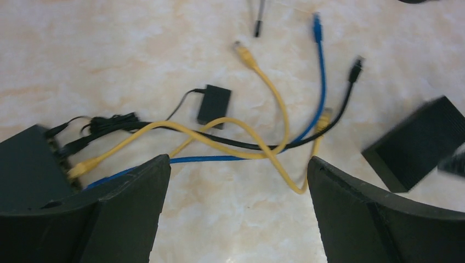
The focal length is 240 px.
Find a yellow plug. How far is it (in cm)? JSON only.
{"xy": [246, 56], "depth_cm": 32.9}
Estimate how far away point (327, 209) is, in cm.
11.3
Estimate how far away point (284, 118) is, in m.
0.316
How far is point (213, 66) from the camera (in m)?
0.338
